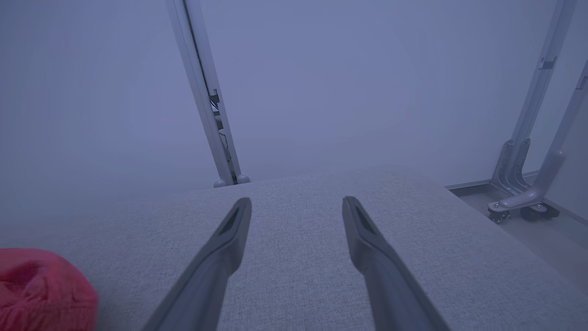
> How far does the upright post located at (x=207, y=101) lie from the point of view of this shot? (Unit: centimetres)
61.3 cm.
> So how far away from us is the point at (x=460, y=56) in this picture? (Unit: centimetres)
62.5 cm.
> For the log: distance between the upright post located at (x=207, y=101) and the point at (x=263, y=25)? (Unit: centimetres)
23.8 cm.
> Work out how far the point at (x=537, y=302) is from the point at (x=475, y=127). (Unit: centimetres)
75.1 cm.
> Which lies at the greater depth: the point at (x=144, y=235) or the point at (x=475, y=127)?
The point at (x=475, y=127).
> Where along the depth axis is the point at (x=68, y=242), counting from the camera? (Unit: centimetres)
30.7 cm.
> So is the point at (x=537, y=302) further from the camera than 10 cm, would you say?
Yep.
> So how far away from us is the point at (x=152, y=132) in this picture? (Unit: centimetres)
62.6 cm.
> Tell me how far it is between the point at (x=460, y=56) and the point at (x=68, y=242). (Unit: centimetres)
96.2 cm.
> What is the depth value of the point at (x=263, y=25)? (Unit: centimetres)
54.5 cm.
